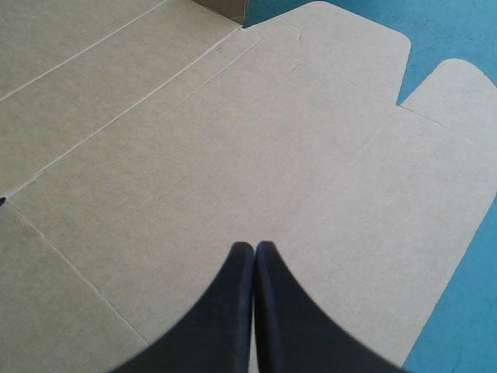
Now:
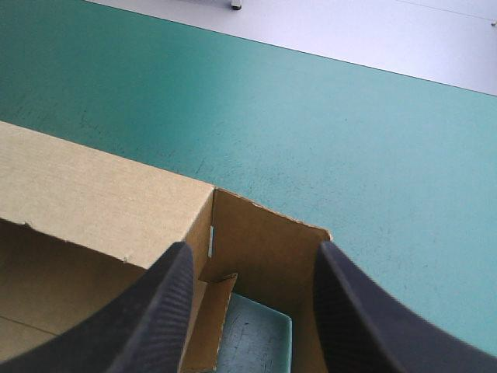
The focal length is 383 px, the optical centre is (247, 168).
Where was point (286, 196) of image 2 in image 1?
[433, 41]
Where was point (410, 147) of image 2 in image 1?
out of view
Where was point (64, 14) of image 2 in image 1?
out of view
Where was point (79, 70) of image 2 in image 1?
out of view
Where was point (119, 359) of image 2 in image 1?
on the gripper
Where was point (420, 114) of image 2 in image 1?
out of view
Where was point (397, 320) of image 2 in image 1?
on the gripper
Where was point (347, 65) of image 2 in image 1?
out of view
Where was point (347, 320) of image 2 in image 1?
on the gripper
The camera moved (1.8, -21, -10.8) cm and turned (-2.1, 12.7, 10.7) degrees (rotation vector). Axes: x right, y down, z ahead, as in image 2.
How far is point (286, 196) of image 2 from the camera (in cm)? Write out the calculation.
Same point in image 1: (433, 41)
Lens distortion: small
Corrected for the turn = (433, 41) rotated by (2.1, -12.7, -10.7) degrees = (313, 12)
Disparity in y = 12 - 196 = -184 px
Pixels from centre = 12 - 168 = -156 px
Depth = (focal length × move down - pixels from centre × move ahead) / disparity = (383 × (-21) - (-156) × (-10.8)) / (-184) = (-8043 - 1684.8) / (-184) = -9727.8 / (-184) = 52.9 cm
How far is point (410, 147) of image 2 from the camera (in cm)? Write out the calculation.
Same point in image 1: out of view, so can't triangulate
Estimated depth ≈ 60.1 cm
